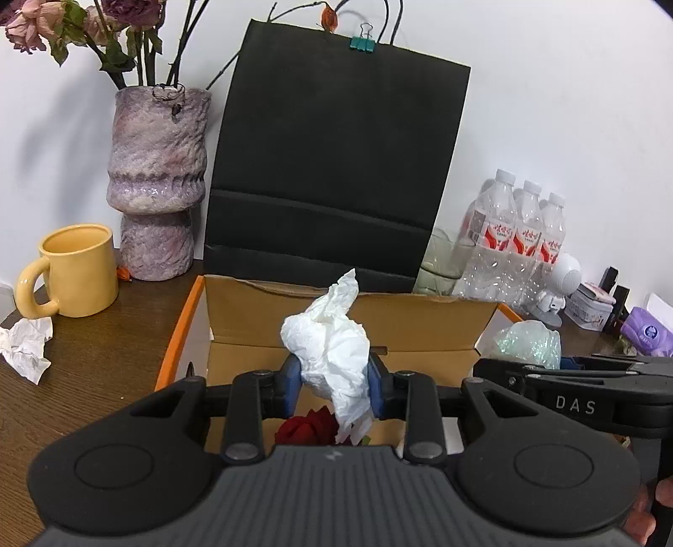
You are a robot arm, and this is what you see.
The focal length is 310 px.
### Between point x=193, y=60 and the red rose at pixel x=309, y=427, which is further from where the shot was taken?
When the red rose at pixel x=309, y=427 and point x=193, y=60 are compared by camera distance, the farther is point x=193, y=60.

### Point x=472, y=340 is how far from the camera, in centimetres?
Point x=472, y=340 lies at roughly 35.4 centimetres from the camera.

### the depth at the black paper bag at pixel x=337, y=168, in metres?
In camera coordinates, the black paper bag at pixel x=337, y=168 has a depth of 0.317 metres.

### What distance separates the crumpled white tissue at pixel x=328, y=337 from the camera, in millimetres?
The camera is separated from the crumpled white tissue at pixel x=328, y=337 by 137 millimetres.

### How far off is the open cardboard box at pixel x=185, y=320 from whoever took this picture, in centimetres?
From the lens, the open cardboard box at pixel x=185, y=320 is about 19.2 centimetres away.

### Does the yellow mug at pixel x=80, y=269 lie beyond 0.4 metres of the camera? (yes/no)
No.

